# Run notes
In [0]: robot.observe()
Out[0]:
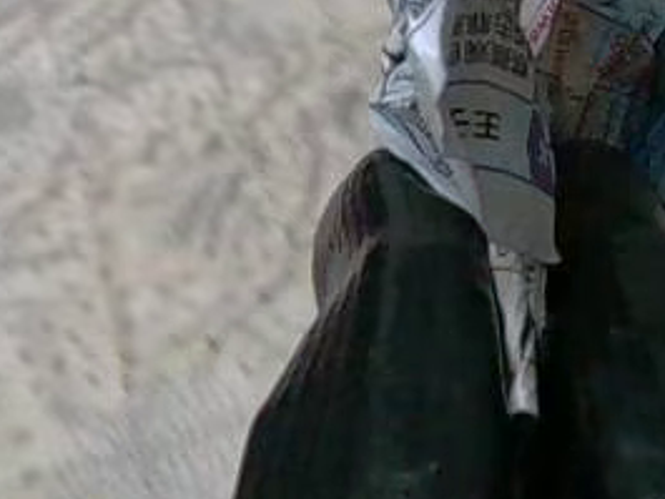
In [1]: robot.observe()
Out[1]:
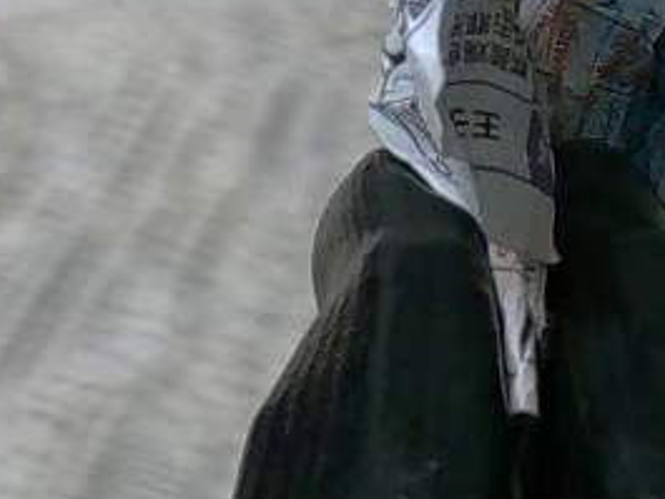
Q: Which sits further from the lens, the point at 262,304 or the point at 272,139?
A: The point at 272,139
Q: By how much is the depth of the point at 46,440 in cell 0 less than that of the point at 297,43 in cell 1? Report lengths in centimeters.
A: 24.9 cm
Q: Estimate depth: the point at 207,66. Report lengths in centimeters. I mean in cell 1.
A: Approx. 67.6 cm
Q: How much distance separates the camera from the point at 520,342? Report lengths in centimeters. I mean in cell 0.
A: Approx. 6.7 cm
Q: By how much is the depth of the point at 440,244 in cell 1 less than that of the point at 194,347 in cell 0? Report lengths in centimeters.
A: 42.3 cm
